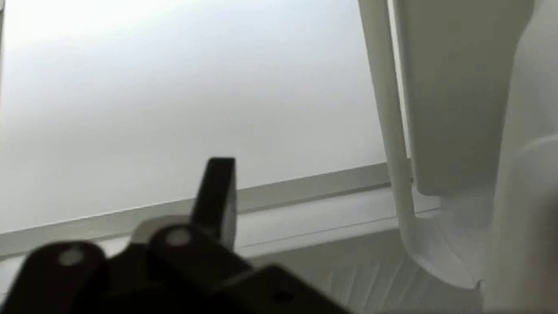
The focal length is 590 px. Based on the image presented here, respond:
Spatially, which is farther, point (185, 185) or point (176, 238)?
point (185, 185)

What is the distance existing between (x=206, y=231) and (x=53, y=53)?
76.7 cm

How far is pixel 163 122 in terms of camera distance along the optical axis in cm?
74.3

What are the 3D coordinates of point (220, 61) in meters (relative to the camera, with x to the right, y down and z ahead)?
(-0.079, -0.130, 0.801)

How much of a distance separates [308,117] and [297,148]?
0.160 ft

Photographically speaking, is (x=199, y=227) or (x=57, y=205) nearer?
(x=199, y=227)

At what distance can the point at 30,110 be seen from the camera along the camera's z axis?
755mm

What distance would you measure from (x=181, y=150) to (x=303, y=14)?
284mm

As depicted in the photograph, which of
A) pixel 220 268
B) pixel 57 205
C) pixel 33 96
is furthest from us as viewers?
pixel 33 96

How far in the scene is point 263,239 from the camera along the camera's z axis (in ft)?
2.152

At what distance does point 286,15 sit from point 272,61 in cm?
9.3

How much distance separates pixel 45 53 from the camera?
0.811 m

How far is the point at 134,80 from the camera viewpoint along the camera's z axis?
0.783 meters

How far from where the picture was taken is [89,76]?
0.788 metres

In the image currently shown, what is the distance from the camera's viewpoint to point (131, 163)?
0.710 m

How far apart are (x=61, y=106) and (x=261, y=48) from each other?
273 mm

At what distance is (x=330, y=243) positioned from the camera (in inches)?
26.03

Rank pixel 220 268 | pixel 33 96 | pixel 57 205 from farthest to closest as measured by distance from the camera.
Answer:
1. pixel 33 96
2. pixel 57 205
3. pixel 220 268

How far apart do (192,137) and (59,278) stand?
2.075 feet

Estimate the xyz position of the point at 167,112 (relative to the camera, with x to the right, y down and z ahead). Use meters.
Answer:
(-0.142, -0.056, 0.751)

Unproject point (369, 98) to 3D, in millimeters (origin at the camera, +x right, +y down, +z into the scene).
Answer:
(116, -76, 758)

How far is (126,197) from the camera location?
0.684 meters

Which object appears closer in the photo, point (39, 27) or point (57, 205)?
point (57, 205)
